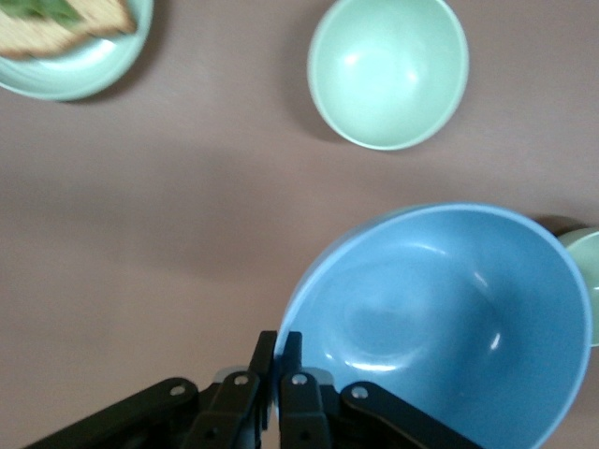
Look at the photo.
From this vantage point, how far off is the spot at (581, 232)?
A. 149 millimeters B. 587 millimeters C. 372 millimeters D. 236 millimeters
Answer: C
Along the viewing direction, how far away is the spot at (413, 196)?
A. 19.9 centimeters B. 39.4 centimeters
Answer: B
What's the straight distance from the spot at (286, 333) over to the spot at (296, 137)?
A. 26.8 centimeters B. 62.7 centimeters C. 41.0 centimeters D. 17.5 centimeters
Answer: A
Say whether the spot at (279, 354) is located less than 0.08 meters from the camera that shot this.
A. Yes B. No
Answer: B
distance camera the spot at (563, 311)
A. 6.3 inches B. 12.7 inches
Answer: A
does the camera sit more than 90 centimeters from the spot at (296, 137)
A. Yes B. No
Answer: B
